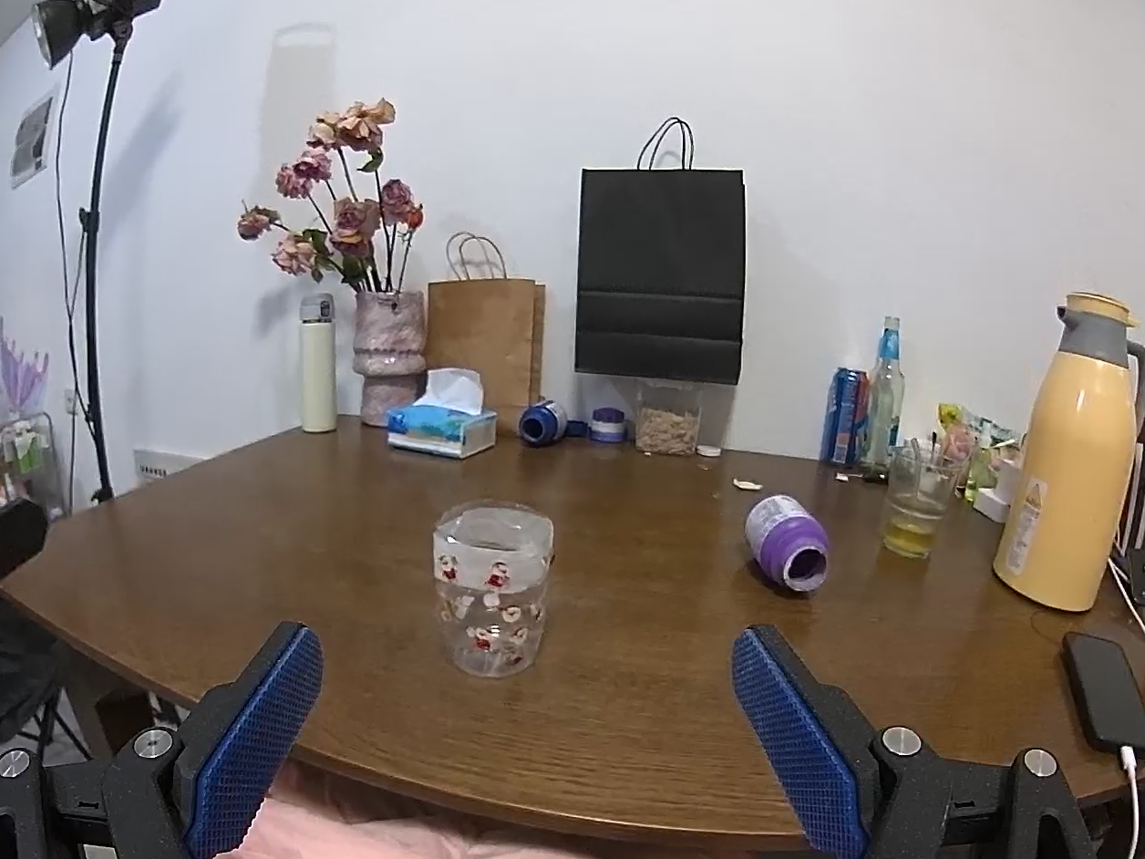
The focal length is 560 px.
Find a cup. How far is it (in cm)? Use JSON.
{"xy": [492, 551], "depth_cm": 29.3}
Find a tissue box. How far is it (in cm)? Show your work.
Pixel: (417, 428)
Endpoints: (387, 427), (495, 435)
Apparent size = √((495 − 387)² + (435 − 427)²) = 108 px
Real size ≈ 16.1 cm
Distance = focal length × real size / apparent size = 560 × 16.1 / 108 = 83.5 cm
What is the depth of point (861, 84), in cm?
67.4
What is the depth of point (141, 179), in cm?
108.6
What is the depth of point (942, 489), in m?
0.466
